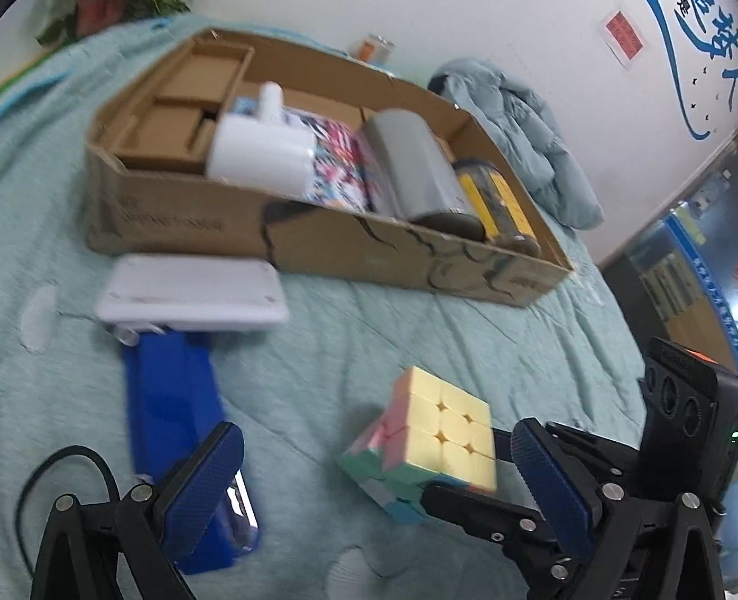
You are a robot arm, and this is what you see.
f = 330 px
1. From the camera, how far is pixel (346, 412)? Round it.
8 in
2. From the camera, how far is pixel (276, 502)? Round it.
6 in
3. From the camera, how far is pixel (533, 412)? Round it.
11 in
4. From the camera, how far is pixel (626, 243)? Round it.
81 in
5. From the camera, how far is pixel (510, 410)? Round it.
10 in
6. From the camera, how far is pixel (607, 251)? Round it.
83 in
